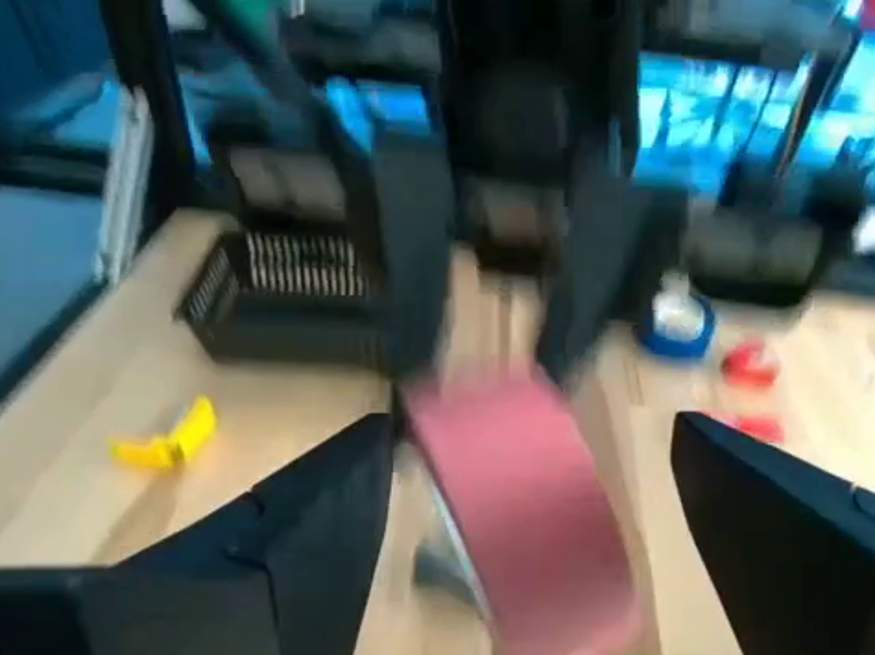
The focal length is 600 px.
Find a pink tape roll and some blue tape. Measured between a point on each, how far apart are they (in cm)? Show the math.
Pink tape roll: at (508, 460), depth ≈ 10.2 cm
Blue tape: at (678, 349), depth ≈ 47.4 cm
Gap in the image plane ≈ 14.8 cm
Depth gap = 47.4 - 10.2 = 37.2 cm
Straight-line distance = √(gap in the image plane² + depth gap²) = √(14.8² + 37.2²) = 40.0 cm
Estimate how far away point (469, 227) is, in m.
0.181
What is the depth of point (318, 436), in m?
0.387
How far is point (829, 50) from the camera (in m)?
0.772
